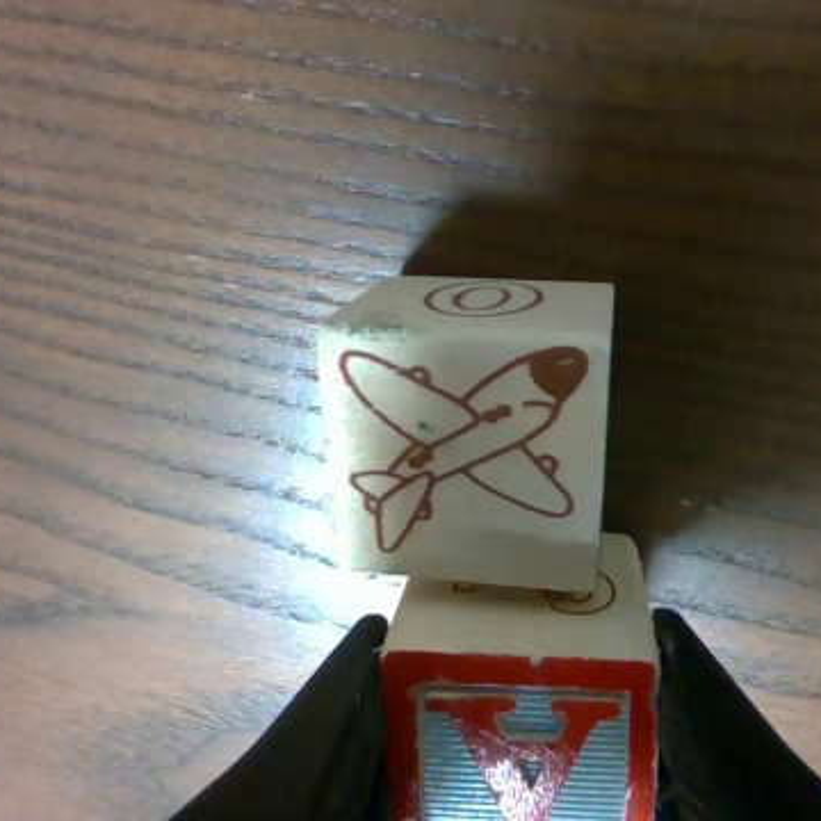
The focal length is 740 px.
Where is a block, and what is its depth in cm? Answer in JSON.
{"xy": [518, 664], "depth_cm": 7.4}
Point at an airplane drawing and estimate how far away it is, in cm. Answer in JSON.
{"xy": [473, 429], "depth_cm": 7.5}
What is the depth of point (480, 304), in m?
0.082
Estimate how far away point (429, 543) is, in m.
0.080
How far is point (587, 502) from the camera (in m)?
0.077
